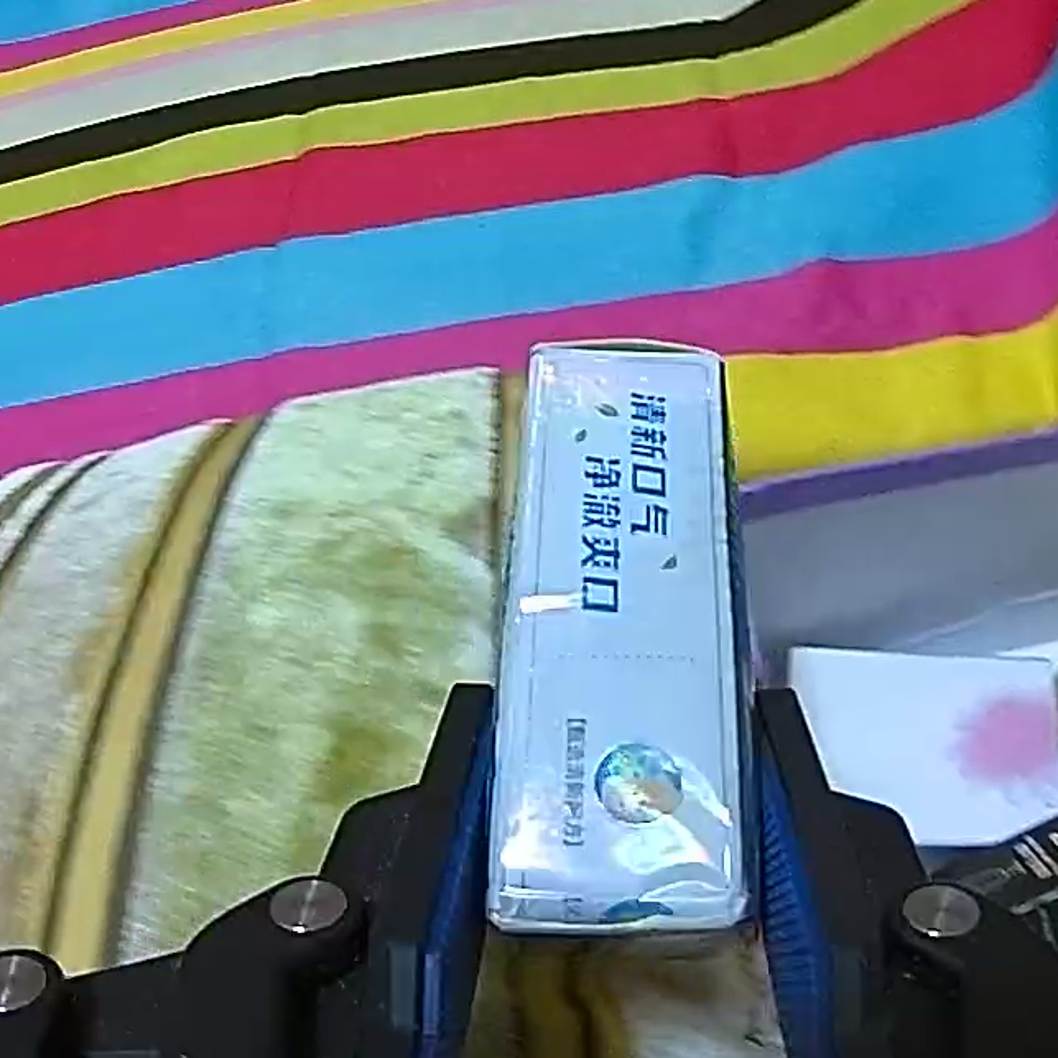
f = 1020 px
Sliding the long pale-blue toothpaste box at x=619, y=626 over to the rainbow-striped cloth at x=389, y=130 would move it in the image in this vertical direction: up.
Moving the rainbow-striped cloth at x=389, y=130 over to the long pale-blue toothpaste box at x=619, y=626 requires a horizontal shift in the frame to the right.
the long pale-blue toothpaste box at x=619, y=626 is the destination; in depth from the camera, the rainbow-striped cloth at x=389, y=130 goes closer
